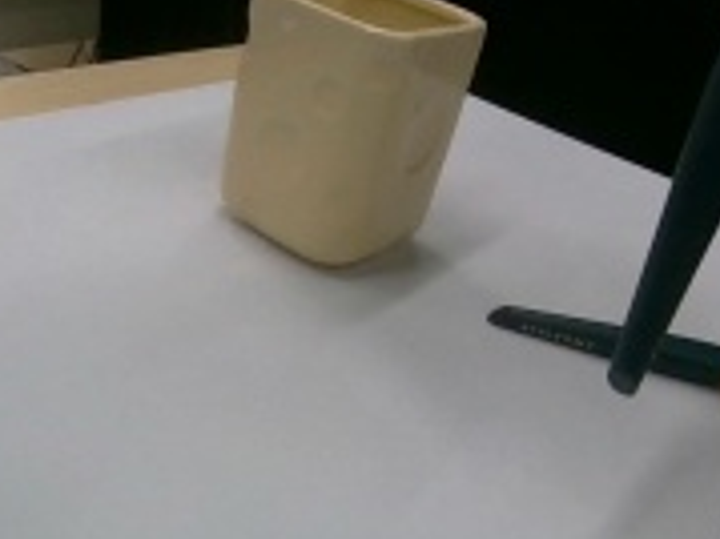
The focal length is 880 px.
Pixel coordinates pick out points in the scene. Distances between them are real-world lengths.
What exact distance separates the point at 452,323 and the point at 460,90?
101 millimetres

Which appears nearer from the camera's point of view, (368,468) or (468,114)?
(368,468)

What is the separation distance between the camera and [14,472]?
0.798 ft

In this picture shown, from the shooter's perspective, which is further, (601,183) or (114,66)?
(114,66)

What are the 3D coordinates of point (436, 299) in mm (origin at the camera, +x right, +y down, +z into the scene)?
(32, 14, 396)

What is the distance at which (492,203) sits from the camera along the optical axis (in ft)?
1.67

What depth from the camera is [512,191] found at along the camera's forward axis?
53.0 centimetres

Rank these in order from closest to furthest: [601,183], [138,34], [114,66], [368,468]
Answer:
[368,468] < [601,183] < [114,66] < [138,34]

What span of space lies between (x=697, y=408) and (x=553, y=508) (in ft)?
0.35

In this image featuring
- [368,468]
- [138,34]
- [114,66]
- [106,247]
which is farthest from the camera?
[138,34]

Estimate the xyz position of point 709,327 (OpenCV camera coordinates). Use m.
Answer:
(0.163, 0.028, 0.436)

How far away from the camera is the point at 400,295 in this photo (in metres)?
0.39

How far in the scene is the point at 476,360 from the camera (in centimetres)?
36.1

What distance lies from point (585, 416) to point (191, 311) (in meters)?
0.16

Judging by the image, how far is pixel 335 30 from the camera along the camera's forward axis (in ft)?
1.13

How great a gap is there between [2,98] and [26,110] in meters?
0.03

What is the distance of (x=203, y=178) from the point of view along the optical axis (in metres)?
0.44

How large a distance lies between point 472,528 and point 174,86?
16.75 inches

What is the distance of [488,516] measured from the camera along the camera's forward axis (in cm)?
28.3

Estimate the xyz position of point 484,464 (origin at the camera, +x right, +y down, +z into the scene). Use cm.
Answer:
(4.2, 6.7, 30.5)

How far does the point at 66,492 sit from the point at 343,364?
0.12m

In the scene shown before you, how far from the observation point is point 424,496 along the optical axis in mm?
283

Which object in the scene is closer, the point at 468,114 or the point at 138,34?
the point at 468,114
